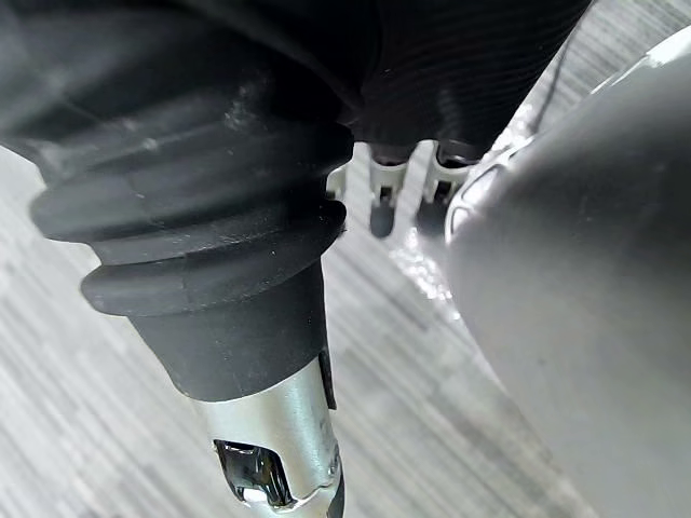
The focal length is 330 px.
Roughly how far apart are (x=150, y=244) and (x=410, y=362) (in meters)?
0.591

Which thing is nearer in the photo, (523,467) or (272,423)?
(272,423)

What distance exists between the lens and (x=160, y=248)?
6.3 centimetres

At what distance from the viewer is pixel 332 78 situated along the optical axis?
0.212ft

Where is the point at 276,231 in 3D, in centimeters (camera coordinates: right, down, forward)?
(-1.2, -0.8, 6.8)

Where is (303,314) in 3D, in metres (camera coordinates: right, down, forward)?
(-0.008, 0.011, 0.080)

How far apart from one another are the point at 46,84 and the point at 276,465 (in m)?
0.096

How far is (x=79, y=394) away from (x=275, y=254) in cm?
101.4

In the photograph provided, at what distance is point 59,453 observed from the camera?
2.794 feet

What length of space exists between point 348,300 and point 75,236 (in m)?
0.556

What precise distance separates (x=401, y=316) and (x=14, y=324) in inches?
38.32

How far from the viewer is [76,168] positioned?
5.8 centimetres

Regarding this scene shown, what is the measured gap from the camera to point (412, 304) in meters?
0.592

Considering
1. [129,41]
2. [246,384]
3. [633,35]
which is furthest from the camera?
[633,35]

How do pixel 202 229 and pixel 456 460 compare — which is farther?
pixel 456 460

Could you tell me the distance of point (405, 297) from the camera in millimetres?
593

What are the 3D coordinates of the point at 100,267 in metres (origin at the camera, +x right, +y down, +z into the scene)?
(-0.049, -0.001, 0.068)

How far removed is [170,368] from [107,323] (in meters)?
0.838

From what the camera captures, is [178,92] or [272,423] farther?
[272,423]

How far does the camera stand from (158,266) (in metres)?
0.063

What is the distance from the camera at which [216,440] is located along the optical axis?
0.290ft

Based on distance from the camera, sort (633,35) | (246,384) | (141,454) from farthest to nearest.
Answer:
(141,454) > (633,35) > (246,384)

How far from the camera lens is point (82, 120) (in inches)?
2.06
